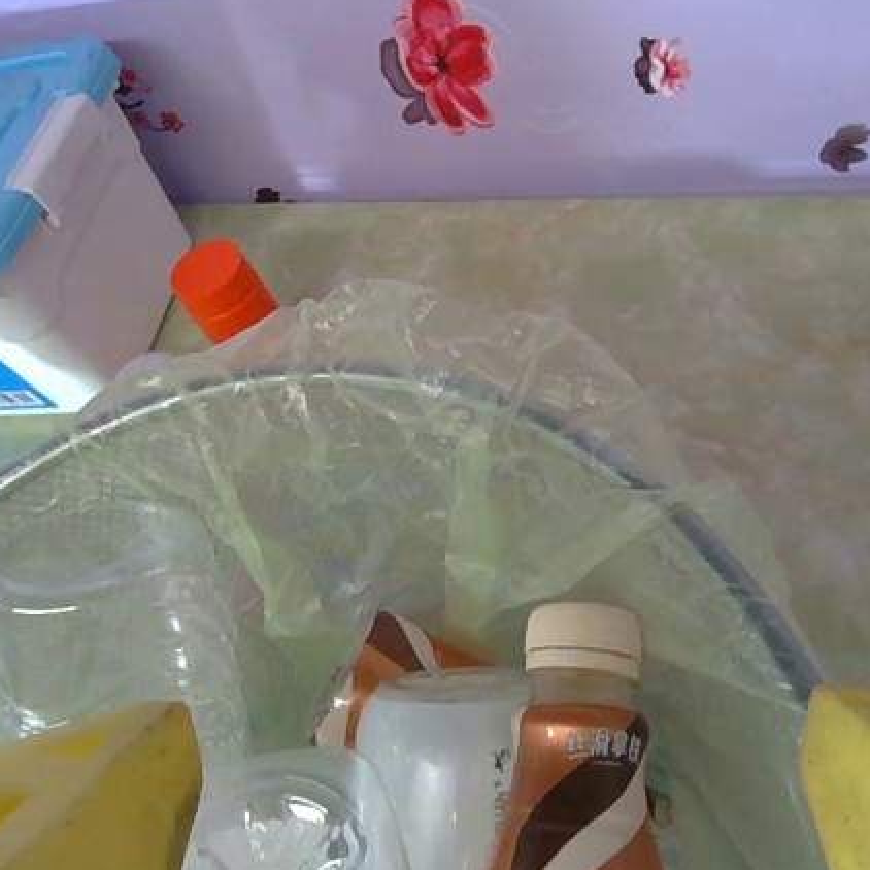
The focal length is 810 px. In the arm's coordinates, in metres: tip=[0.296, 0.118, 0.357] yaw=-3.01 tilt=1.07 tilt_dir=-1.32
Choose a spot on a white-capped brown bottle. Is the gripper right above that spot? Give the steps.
White-capped brown bottle: at (576, 848)
Going straight down, the gripper lands at: (614, 862)
Error right in the picture ≈ -0.009 m
Error up in the picture ≈ 0.003 m
Picture right, in the arm's axes = (cos(yaw), sin(yaw)) = (cos(-3.01), sin(-3.01)) = (-0.991, -0.131)
Picture up, in the arm's axes = (-sin(yaw), cos(yaw)) = (0.131, -0.991)
Move = error right · picture right + error up · picture up = -0.009 · (-0.991, -0.131) + 0.003 · (0.131, -0.991) = (0.009, -0.002) m
Goal = tip + move = (0.296, 0.118) + (0.009, -0.002) = (0.305, 0.116) m
Length of the move = √(0.009² + (-0.002)²) = 0.009 m
Lined up (within 0.02 m)? 0.009 < 0.02, so yes
